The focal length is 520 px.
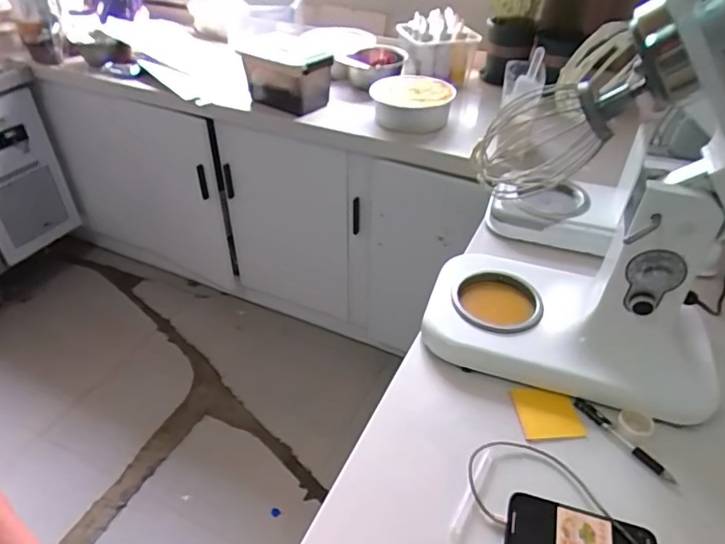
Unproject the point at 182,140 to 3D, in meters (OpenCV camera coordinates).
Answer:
(-0.536, -0.391, 1.550)

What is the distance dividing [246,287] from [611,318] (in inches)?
55.88

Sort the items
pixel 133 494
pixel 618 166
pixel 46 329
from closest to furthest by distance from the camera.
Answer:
pixel 618 166, pixel 133 494, pixel 46 329

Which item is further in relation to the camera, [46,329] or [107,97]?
[46,329]

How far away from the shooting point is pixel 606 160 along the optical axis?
113.5cm

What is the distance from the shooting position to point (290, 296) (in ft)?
5.95

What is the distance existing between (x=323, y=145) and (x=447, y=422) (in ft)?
2.95

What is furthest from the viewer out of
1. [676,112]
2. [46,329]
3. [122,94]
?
[46,329]

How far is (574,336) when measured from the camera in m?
0.69

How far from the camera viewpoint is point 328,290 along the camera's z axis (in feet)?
5.64

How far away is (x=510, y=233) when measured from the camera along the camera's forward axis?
3.176 ft

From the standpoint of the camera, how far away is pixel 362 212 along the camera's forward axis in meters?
1.43

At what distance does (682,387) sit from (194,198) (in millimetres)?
1463

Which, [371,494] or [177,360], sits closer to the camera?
[371,494]

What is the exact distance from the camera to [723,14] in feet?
1.44

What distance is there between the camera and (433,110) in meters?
1.31

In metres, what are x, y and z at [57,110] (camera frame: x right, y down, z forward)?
(-1.021, -0.539, 1.744)

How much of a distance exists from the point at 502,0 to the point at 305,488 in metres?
1.50

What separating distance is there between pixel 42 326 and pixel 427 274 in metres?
1.51

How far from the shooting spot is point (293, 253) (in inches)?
66.11

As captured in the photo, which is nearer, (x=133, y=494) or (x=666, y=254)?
(x=666, y=254)

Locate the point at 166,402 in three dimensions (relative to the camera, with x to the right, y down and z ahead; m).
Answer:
(-0.644, 0.428, 1.716)

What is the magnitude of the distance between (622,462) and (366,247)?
3.247 feet
